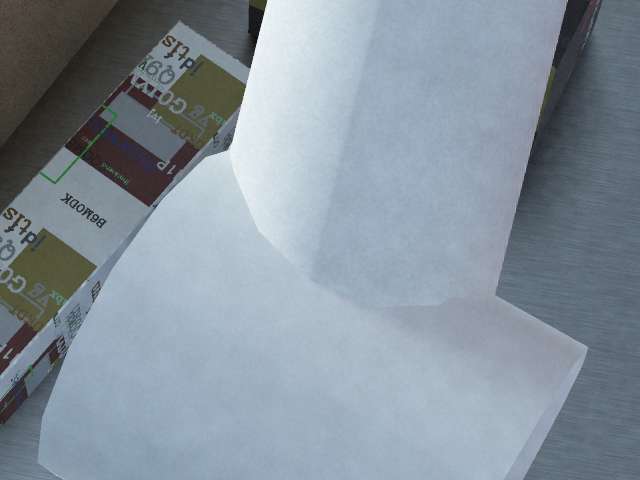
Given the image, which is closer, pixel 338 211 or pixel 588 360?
pixel 338 211

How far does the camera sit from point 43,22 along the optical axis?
79.0 cm

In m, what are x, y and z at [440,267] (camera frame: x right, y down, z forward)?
(0.024, 0.005, 0.398)

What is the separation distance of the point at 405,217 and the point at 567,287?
41.9 cm

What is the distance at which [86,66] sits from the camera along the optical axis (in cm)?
83.7

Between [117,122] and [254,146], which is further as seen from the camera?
[117,122]

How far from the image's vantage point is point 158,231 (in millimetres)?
397

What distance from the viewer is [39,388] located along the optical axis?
777mm

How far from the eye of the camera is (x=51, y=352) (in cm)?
76.7

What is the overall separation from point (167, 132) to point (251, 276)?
1.290ft

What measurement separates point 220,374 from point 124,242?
38.0 centimetres

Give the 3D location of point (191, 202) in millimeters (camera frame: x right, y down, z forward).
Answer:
(-25, -7, 401)

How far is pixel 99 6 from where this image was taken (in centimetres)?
83.5

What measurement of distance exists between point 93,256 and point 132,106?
2.56 inches

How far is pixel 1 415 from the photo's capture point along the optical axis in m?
0.761

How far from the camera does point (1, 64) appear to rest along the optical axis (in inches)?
30.50

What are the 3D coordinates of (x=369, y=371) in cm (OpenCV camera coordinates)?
(0.9, 2.5, 38.6)

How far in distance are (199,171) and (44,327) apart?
348 millimetres

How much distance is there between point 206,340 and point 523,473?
0.089 m

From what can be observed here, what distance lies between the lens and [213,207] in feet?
1.319
